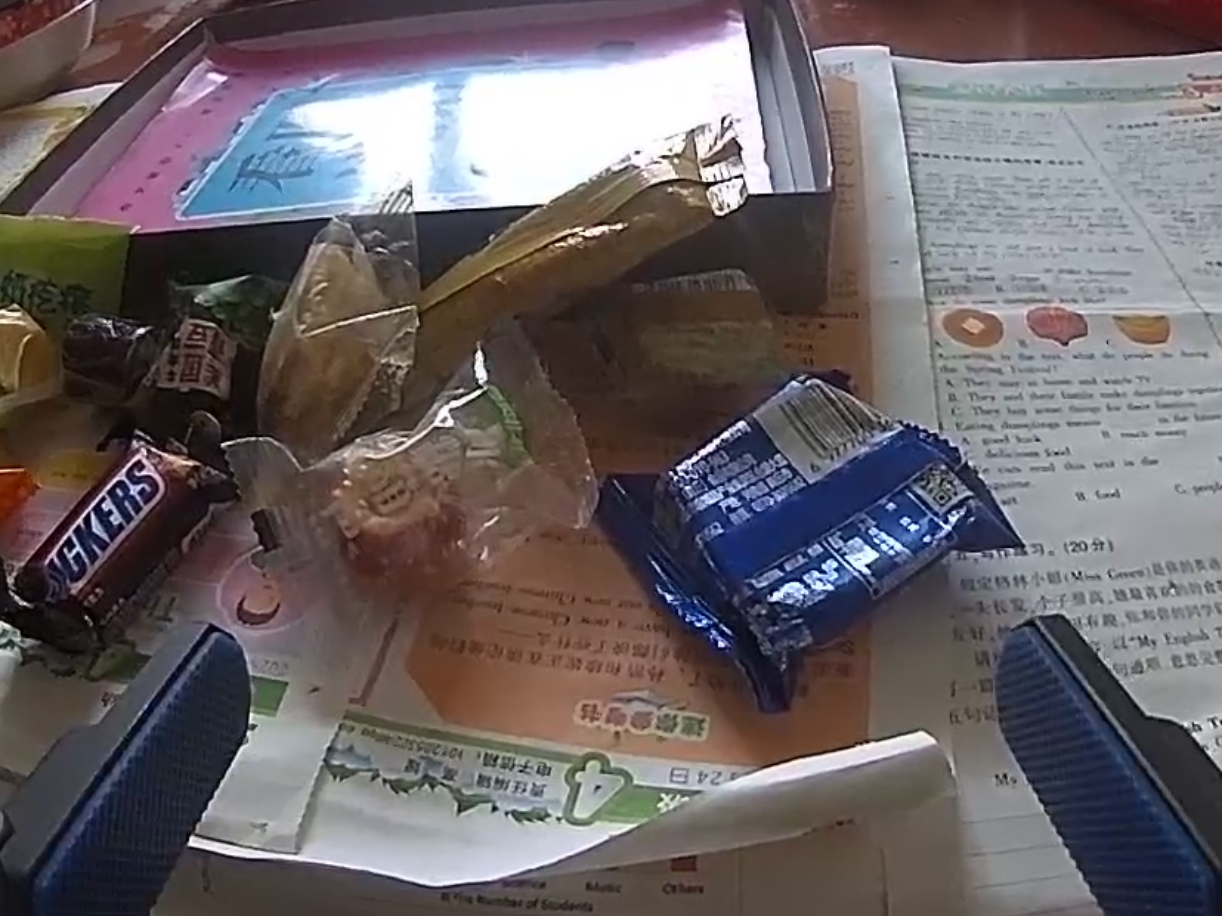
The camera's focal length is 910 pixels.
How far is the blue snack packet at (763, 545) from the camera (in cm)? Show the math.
Real span ≈ 6.7 cm
Opposite edges: (670, 611), (927, 431)
Span in the image = sqrt((927 - 670)^2 + (611 - 431)^2) = 314 px
Distance from the camera = focal length * real span / span in the image = 910 * 6.7 / 314 = 19.4 cm
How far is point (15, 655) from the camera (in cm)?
18.2
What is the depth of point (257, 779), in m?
0.160
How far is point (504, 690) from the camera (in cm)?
17.8
